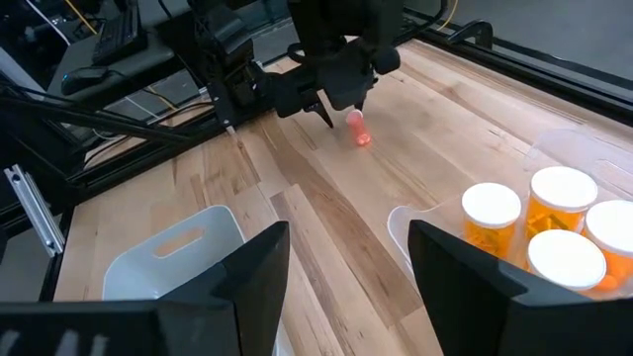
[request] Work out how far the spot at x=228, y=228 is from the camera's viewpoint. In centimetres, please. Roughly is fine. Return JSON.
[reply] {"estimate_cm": 35}
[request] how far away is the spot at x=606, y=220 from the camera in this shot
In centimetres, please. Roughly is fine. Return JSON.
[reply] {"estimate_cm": 24}
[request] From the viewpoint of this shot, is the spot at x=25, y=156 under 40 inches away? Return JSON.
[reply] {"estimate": true}
